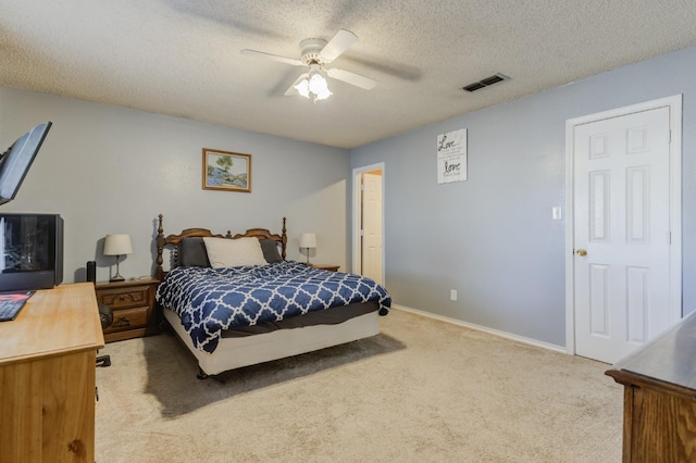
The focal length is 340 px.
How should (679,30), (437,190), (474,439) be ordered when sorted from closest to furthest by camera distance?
(474,439), (679,30), (437,190)

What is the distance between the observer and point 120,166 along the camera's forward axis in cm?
367

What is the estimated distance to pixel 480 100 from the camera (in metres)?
3.45

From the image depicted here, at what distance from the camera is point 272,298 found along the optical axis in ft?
8.13

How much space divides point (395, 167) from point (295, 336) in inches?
114

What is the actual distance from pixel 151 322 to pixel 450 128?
3955 millimetres

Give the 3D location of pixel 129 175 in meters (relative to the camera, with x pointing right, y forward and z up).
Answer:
(-2.40, 3.73, 0.62)

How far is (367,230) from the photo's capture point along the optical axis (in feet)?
18.1

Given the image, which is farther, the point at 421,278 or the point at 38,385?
the point at 421,278

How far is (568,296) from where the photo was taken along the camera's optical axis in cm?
303

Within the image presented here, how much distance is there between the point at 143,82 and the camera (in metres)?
3.01

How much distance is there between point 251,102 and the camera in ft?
11.5

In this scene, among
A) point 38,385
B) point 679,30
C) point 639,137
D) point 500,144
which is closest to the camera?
point 38,385

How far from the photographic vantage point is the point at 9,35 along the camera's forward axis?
2262 mm

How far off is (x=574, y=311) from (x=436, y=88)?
236 centimetres

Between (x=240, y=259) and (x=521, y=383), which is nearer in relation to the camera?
(x=521, y=383)

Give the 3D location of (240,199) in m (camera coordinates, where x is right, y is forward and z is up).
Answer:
(-1.41, 4.48, 0.42)

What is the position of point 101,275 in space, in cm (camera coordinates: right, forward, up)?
(-260, 357, -46)

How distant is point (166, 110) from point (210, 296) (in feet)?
8.12

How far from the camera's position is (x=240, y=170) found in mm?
4453

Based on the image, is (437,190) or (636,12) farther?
(437,190)

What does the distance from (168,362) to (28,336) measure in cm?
183

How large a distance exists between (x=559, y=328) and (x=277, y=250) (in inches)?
129
